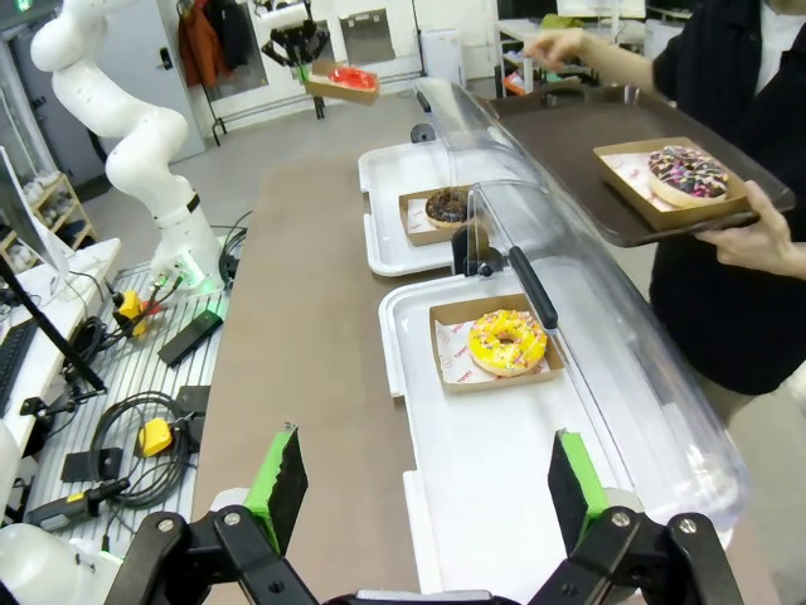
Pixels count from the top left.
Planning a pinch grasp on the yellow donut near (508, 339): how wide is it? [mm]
~93 mm
